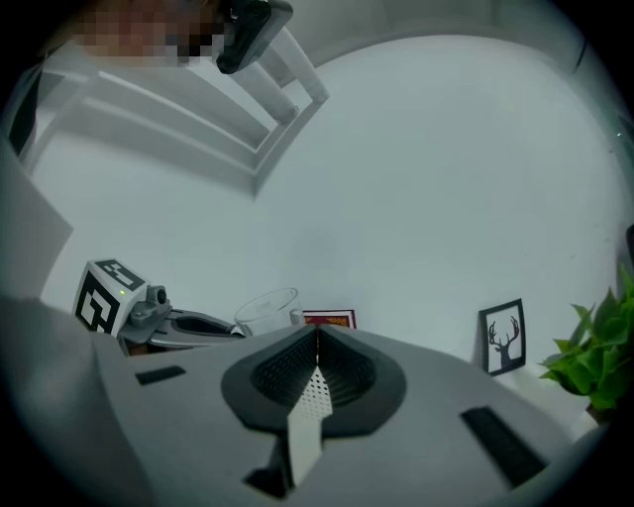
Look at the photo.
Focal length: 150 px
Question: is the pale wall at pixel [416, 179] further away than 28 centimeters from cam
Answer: yes

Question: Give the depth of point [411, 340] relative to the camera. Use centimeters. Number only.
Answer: 36.1

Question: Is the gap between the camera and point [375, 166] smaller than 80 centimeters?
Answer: yes

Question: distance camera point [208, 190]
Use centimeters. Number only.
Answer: 49.4

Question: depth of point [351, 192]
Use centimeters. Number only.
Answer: 47.6

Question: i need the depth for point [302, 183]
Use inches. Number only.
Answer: 22.5

